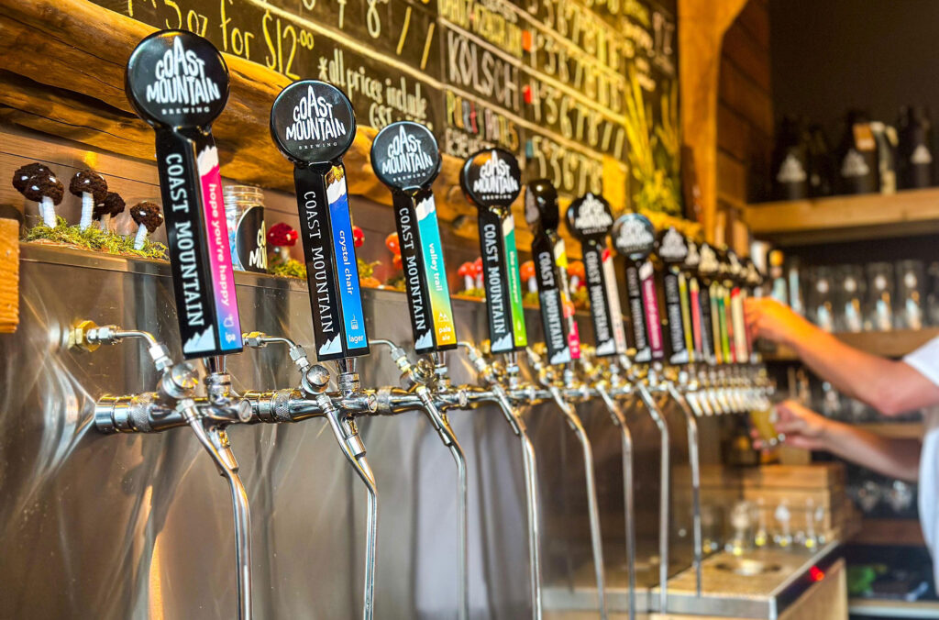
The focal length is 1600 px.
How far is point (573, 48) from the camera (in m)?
3.12
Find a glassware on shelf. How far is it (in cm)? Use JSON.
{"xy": [246, 227], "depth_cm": 190.0}
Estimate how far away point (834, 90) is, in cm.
459.0
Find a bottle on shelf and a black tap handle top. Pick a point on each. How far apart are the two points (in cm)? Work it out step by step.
Bottle on shelf: at (857, 156), depth ~ 421.9 cm
Black tap handle top: at (190, 180), depth ~ 158.8 cm
Difference in the image plane ~ 133.3 cm
Depth difference = 421.9 - 158.8 = 263.1 cm
Total distance = sqrt(difference in the image plane**2 + depth difference**2) = sqrt(133.3**2 + 263.1**2) = 294.9 cm
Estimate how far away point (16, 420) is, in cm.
161.4
